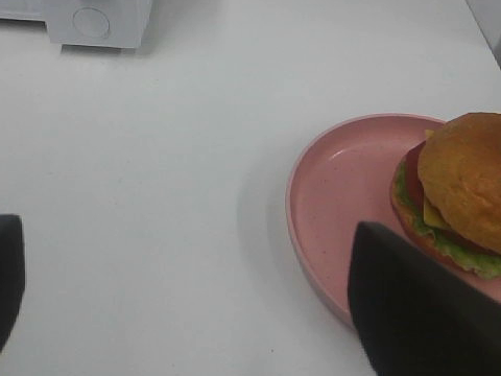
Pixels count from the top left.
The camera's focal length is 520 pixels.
- lateral move to align with the pink plate at column 341, row 177: right by 12.8 centimeters
- the pink plate at column 341, row 177 distance to camera: 42.8 centimeters
- the burger at column 459, row 184 depth estimate: 33.3 centimeters
- side offset the burger at column 459, row 184: right by 17.2 centimeters
